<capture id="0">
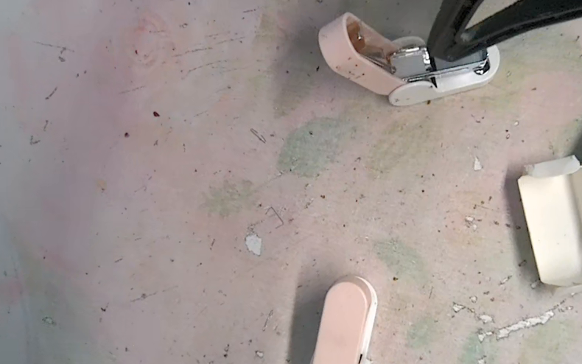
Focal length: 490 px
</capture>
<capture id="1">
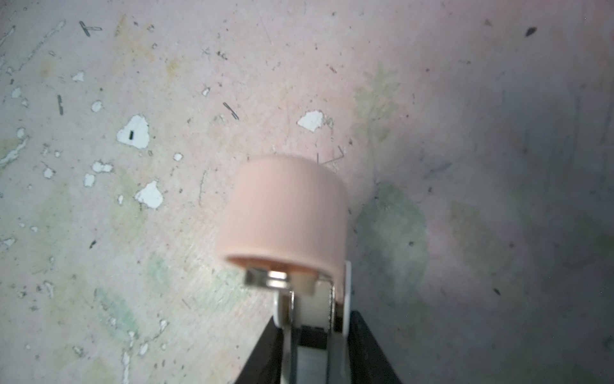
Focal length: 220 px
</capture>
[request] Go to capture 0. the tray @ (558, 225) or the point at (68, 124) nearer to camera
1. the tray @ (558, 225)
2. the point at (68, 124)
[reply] 1
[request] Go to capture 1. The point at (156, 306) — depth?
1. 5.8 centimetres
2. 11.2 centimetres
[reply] 2
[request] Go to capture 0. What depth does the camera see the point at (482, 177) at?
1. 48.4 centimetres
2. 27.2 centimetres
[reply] 2
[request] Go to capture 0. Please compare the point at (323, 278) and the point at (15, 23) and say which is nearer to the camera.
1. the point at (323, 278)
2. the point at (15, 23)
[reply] 1
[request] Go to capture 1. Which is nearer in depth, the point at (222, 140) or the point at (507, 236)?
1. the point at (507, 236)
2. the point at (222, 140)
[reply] 1
